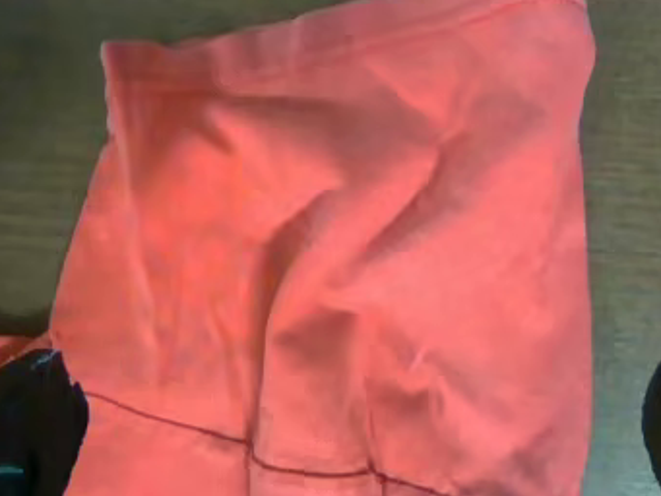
Are the camera and the point at (266,310) separated by more than 30 centimeters?
(A) Yes
(B) No
Answer: B
The point at (128,210) is how far from the point at (654,405)?
(A) 10.6 centimeters
(B) 19.8 centimeters
Answer: B
Tell me if the point at (326,382) is nearer to the camera than 41 centimeters.
(A) No
(B) Yes
Answer: B
